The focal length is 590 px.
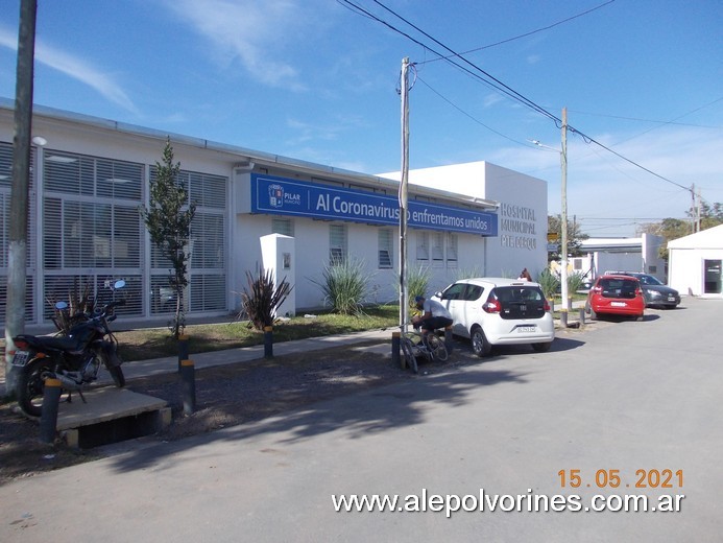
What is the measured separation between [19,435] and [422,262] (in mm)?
19044

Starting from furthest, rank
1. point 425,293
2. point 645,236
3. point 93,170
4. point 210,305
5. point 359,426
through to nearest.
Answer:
point 645,236, point 425,293, point 210,305, point 93,170, point 359,426

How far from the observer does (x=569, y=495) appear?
474 cm

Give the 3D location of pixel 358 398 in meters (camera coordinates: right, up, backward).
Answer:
(-0.04, -1.82, -8.43)

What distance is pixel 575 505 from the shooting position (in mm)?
4559

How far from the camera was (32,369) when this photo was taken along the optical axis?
6789 millimetres

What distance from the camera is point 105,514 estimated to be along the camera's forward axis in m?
4.45

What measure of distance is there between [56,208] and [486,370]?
9.91m

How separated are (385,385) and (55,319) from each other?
6.23 metres

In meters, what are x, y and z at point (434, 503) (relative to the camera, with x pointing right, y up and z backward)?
(0.57, -1.82, -4.59)

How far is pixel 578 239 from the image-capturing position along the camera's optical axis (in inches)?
2256

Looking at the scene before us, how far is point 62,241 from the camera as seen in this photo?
1315 centimetres

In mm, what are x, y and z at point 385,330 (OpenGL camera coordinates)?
(661, -1623, -16141)

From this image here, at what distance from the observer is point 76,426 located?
629 cm

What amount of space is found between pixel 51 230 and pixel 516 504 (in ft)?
39.3

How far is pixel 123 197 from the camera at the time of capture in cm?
1423

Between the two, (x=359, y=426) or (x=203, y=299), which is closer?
(x=359, y=426)

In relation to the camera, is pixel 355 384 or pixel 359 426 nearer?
pixel 359 426

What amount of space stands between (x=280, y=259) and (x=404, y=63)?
19.7ft

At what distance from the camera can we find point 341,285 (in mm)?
17562

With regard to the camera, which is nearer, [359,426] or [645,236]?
[359,426]

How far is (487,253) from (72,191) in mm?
20324

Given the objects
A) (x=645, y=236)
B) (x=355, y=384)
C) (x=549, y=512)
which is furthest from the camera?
(x=645, y=236)
